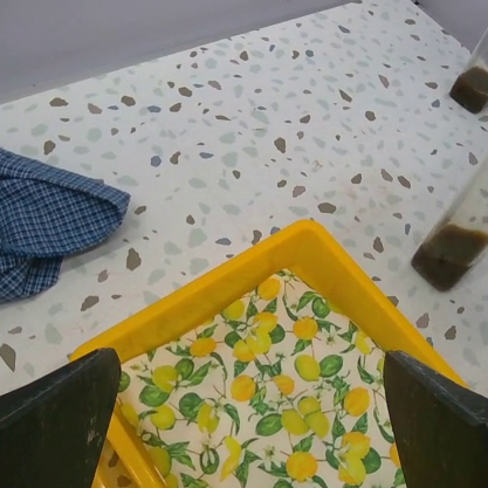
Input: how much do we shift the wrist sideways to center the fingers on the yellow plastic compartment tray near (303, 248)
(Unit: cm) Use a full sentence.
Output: The off-center distance of the yellow plastic compartment tray near (303, 248) from the gripper centerline is 3.6 centimeters to the right.
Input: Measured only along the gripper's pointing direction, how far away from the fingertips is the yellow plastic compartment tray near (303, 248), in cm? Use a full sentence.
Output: Depth-wise, along the approach, the yellow plastic compartment tray near (303, 248) lies in front of the fingers by 23.3 centimeters.
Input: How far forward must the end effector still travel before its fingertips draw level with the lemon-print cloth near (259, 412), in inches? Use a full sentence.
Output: Along where the gripper points, the separation between its tips and the lemon-print cloth near (259, 412) is 3.6 inches.
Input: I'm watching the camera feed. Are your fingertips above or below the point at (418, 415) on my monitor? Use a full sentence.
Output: The fingertips appear above the point at (418, 415) in the image.
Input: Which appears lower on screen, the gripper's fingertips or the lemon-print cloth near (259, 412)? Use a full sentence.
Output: The lemon-print cloth near (259, 412) is lower in the shot.
